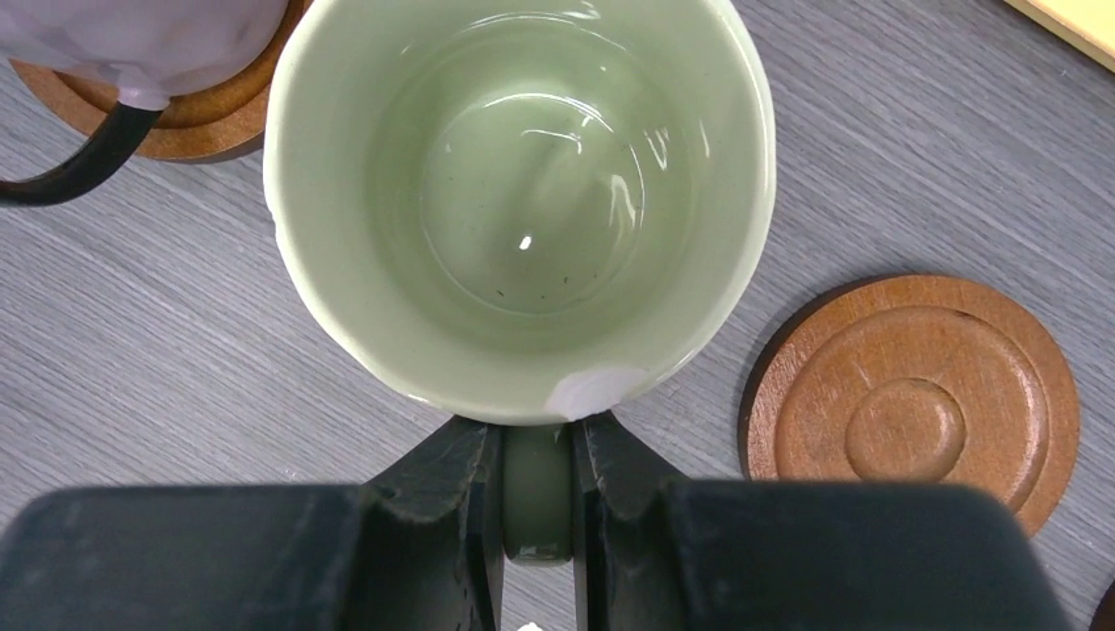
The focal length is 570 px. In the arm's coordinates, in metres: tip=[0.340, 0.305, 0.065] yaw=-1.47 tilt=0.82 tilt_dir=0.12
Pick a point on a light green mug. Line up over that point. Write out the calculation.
Light green mug: at (520, 197)
Where the gripper would land: (539, 391)
Error right in the image ~ -0.004 m
Error up in the image ~ 0.049 m
Image right, in the arm's axes = (cos(yaw), sin(yaw)) = (cos(-1.47), sin(-1.47)) = (0.101, -0.995)
Image up, in the arm's axes = (-sin(yaw), cos(yaw)) = (0.995, 0.101)
Move = error right * image right + error up * image up = -0.004 * (0.101, -0.995) + 0.049 * (0.995, 0.101) = (0.048, 0.009) m
Goal = tip + move = (0.340, 0.305) + (0.048, 0.009) = (0.388, 0.314) m
Length of the move = sqrt(0.048**2 + 0.009**2) = 0.049 m
Lined up before the move (within 0.02 m)? 0.049 >= 0.02, so no
